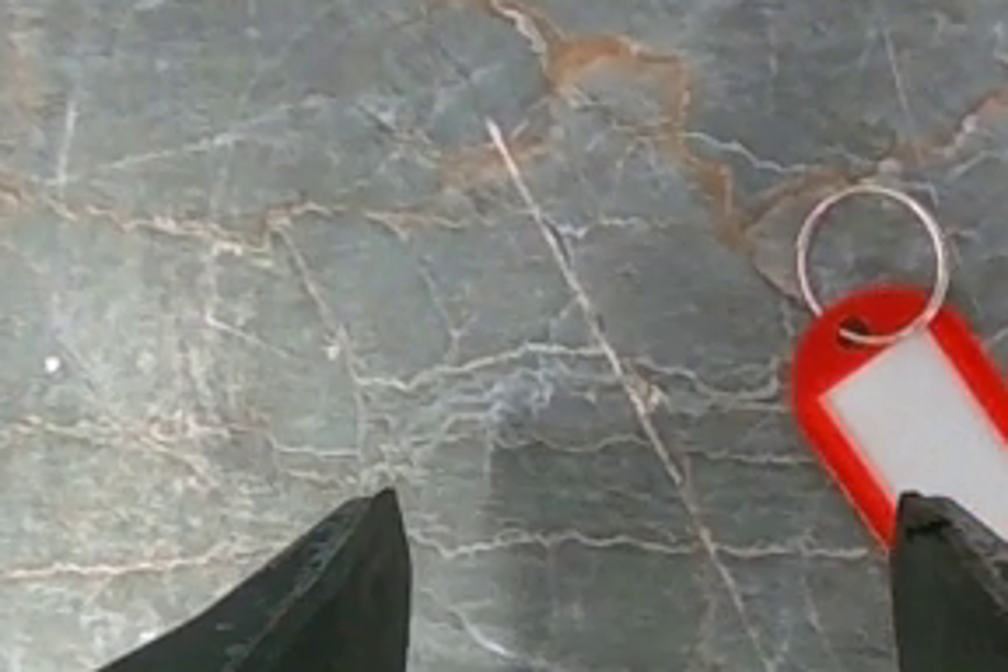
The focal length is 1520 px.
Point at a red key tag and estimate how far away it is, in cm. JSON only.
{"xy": [915, 421], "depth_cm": 17.1}
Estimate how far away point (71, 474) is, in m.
0.176
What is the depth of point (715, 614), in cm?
17.6
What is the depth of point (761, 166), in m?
0.172
